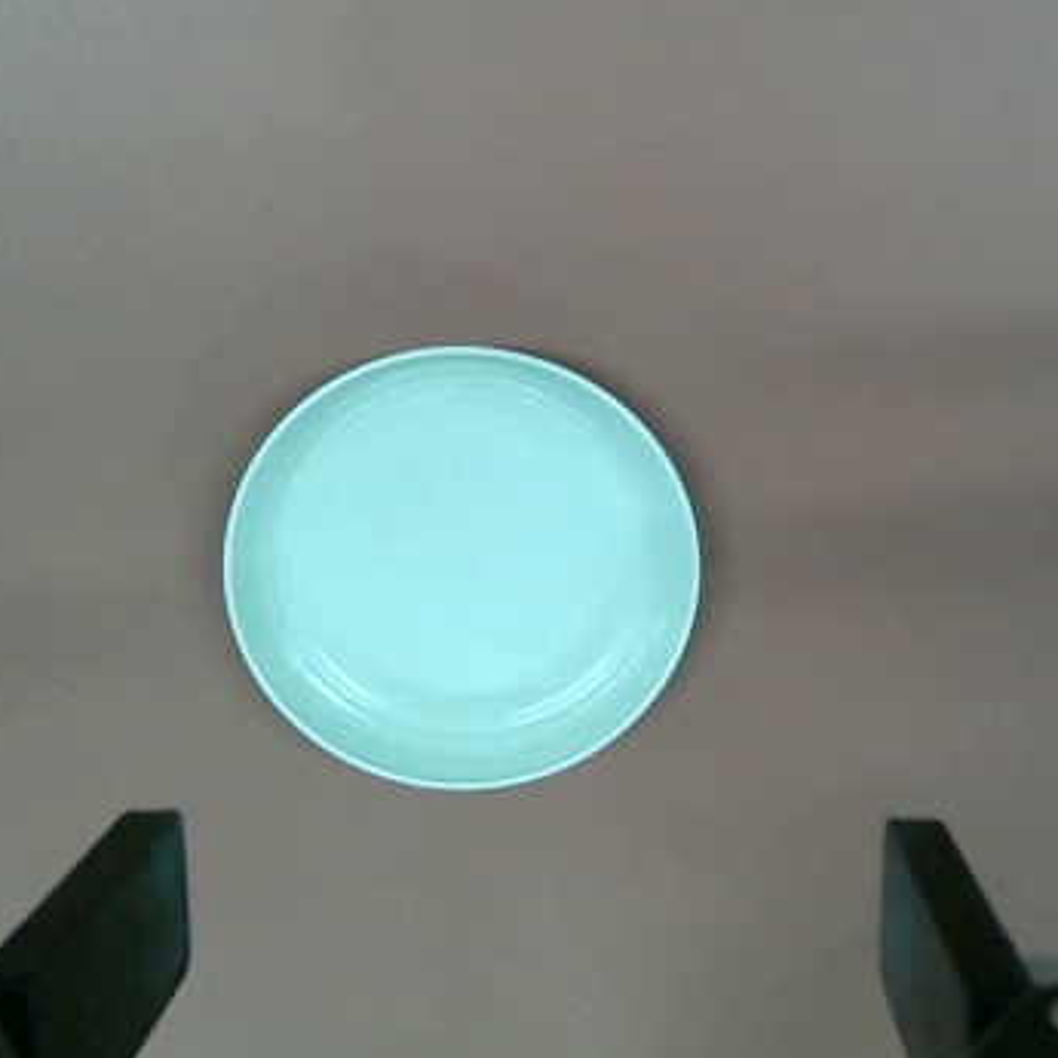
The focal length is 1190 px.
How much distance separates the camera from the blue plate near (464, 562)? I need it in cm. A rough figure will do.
52 cm.
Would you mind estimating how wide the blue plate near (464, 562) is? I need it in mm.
198 mm.
